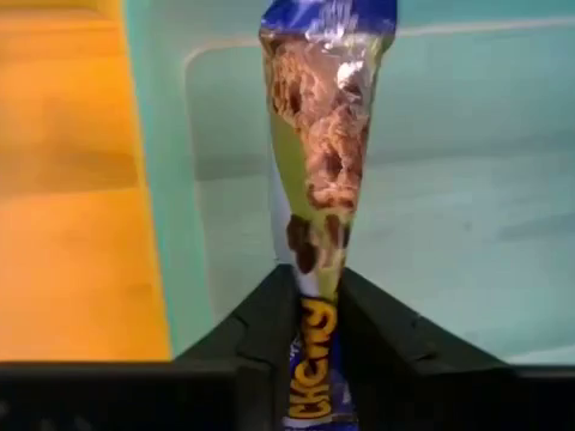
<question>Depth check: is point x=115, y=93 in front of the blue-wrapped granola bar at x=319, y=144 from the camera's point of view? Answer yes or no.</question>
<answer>no</answer>
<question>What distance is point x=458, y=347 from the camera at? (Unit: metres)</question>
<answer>Close to 0.063m.</answer>
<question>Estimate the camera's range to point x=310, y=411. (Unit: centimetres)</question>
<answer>9.4cm, roughly.</answer>
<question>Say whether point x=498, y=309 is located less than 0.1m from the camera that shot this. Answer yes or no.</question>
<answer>no</answer>
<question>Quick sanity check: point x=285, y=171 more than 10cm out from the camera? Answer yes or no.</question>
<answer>no</answer>
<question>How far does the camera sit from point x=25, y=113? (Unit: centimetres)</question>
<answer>It's about 17.0cm away.</answer>
